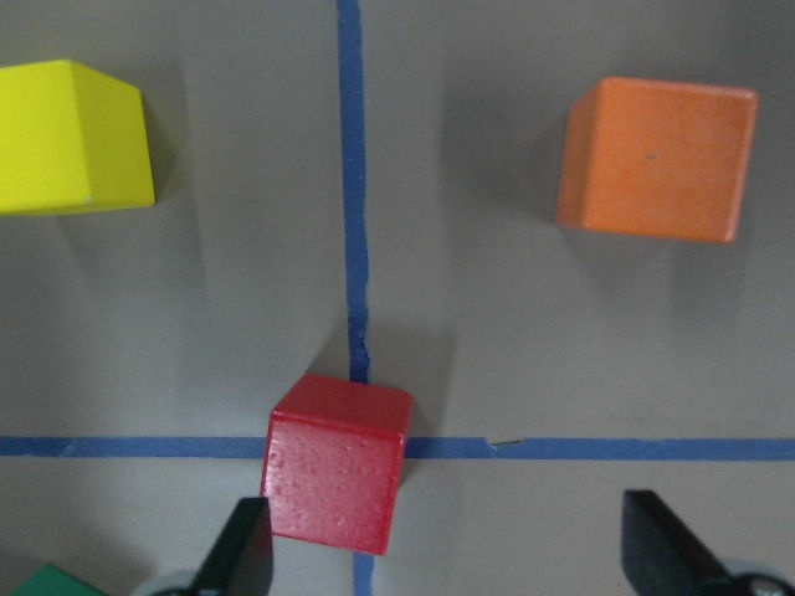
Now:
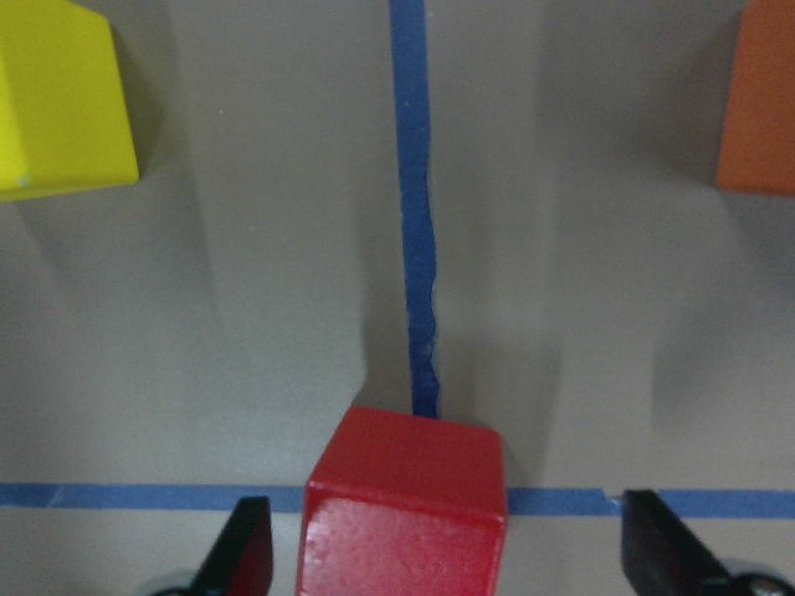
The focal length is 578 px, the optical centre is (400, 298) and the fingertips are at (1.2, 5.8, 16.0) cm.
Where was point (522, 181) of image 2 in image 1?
[428, 216]
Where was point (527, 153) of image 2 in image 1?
[432, 196]
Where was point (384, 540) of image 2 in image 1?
[323, 452]
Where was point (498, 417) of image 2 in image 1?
[411, 384]
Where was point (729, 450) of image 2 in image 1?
[572, 408]
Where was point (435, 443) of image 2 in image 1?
[363, 397]
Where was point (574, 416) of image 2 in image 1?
[465, 384]
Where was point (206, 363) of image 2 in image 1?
[197, 341]
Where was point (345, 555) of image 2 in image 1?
[296, 463]
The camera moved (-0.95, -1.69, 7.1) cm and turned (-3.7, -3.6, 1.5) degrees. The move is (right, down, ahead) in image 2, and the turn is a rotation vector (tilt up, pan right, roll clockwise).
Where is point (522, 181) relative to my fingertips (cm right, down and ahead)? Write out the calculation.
Same point in image 1: (428, 216)
Lens distortion: small
With the camera's turn undone = (428, 216) rotated by (3.7, 3.6, -1.5) degrees = (462, 176)
Disparity in x = 462 - 522 = -60 px
Pixels from centre = 462 - 400 = 62 px
Depth = (focal length * move right - pixels from centre * move ahead) / disparity = (578 * (-0.95) - 62 * 7.1) / (-60) = (-549.1 - 440.2) / (-60) = -989.3 / (-60) = 16.5 cm
Right of the camera = (x - centre x) * depth / focal length = (522 - 400) * 16.5 / 578 = 3.5 cm
Down from the camera = (y - centre y) * depth / focal length = (181 - 298) * 16.5 / 578 = -3.3 cm
From the fingertips = (right, down, depth) - fingertips = (3.5, -3.3, 16.5) - (1.2, 5.8, 16.0) = (2.3, -9.1, 0.5) cm
Would the fingertips close on that exact spot? no
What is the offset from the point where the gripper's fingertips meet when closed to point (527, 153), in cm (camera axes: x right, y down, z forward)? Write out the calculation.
Same point in image 1: (432, 196)
Lens distortion: small
With the camera's turn undone = (432, 196) rotated by (3.7, 3.6, -1.5) degrees = (466, 155)
Disparity in x = 466 - 527 = -61 px
Pixels from centre = 466 - 400 = 66 px
Depth = (focal length * move right - pixels from centre * move ahead) / disparity = (578 * (-0.95) - 66 * 7.1) / (-61) = (-549.1 - 468.6) / (-61) = -1017.7 / (-61) = 16.7 cm
Right of the camera = (x - centre x) * depth / focal length = (527 - 400) * 16.7 / 578 = 3.7 cm
Down from the camera = (y - centre y) * depth / focal length = (153 - 298) * 16.7 / 578 = -4.2 cm
From the fingertips = (right, down, depth) - fingertips = (3.7, -4.2, 16.7) - (1.2, 5.8, 16.0) = (2.5, -10.0, 0.7) cm
Would the fingertips close on that exact spot? no
